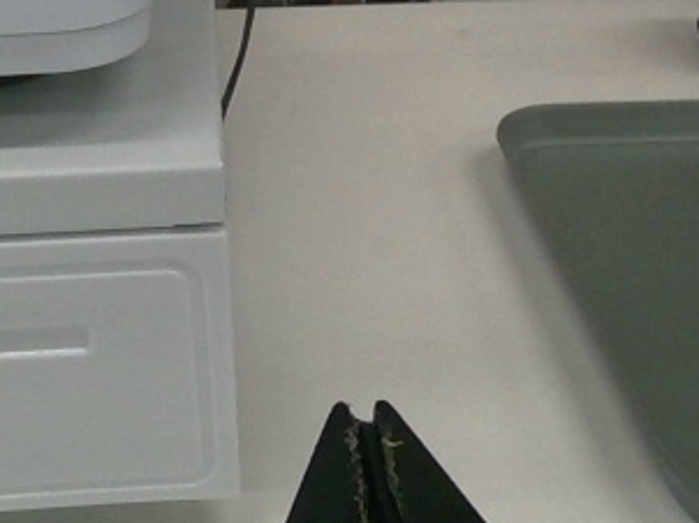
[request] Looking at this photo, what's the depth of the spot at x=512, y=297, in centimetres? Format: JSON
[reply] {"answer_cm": 34.8}
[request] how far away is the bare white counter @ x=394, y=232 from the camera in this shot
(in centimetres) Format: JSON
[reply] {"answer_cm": 38.8}
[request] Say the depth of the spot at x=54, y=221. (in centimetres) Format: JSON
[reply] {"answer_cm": 19.3}
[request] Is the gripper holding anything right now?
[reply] No, the gripper's jaws are empty.
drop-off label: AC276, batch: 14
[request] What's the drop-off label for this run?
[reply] The drop-off label is AC276.
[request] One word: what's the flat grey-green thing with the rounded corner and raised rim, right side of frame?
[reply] Tray
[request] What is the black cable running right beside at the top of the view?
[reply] the white drawer unit
